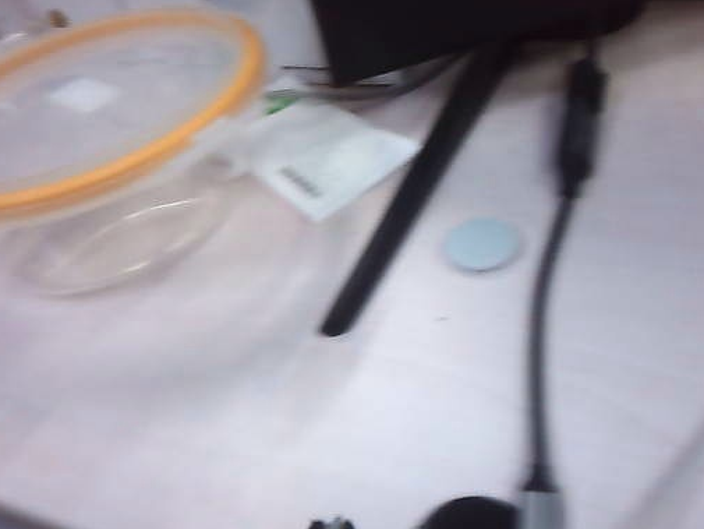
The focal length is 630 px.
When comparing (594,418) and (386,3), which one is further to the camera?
(386,3)

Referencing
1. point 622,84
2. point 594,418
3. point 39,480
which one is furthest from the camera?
point 622,84

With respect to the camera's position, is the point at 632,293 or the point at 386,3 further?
the point at 386,3

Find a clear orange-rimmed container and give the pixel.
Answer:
(94, 120)

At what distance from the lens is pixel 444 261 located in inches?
11.01

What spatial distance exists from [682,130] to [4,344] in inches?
13.43

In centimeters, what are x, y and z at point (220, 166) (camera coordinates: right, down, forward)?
(-7.3, -5.5, 36.6)

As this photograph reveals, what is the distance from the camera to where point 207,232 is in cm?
33.1

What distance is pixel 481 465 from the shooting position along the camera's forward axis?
0.677 feet

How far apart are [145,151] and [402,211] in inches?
4.54

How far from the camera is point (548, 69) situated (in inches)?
14.99

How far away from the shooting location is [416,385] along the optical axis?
23.5 centimetres

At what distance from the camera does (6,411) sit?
0.888 ft

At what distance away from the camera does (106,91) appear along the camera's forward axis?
0.320m

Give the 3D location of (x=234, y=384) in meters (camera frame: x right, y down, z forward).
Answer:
(-0.047, 0.048, 0.255)

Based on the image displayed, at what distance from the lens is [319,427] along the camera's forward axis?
0.231 metres

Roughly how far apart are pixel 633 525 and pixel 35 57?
1.147ft

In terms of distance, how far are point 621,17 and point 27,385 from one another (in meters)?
0.387
